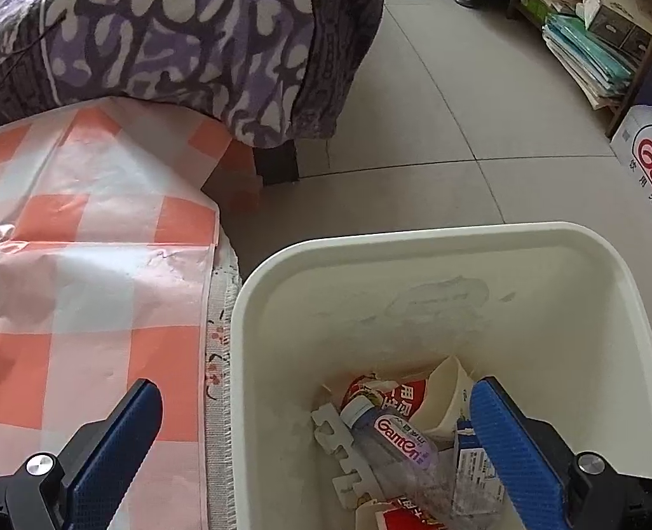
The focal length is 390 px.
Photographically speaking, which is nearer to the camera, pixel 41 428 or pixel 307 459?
pixel 41 428

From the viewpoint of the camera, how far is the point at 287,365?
0.841ft

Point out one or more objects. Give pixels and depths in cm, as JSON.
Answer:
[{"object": "bottle", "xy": [398, 450], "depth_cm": 31.6}, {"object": "white trash bin", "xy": [630, 306], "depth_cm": 17.4}, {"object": "tiled floor", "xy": [445, 127], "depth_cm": 61.2}, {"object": "purple patterned quilt", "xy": [166, 20], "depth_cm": 28.6}]

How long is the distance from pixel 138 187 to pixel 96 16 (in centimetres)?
20.8

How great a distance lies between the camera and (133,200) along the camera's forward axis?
0.242 m

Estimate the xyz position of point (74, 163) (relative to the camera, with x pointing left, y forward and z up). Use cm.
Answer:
(19.6, 25.4, 8.1)

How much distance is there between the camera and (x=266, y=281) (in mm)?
191

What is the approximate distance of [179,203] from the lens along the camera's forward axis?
0.820ft

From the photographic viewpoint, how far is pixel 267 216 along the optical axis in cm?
53.6

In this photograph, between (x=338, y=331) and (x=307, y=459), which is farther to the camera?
(x=307, y=459)

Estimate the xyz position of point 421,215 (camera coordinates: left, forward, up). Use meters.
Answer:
(-0.132, 0.528, 0.068)

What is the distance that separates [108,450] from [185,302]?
0.121m

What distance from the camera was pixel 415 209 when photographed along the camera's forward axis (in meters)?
0.533

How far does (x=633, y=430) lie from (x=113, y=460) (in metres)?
0.251

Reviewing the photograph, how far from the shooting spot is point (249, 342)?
0.177m

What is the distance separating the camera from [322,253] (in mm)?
197

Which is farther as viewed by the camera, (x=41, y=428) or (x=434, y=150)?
(x=434, y=150)

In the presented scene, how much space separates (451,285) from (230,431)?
155 millimetres
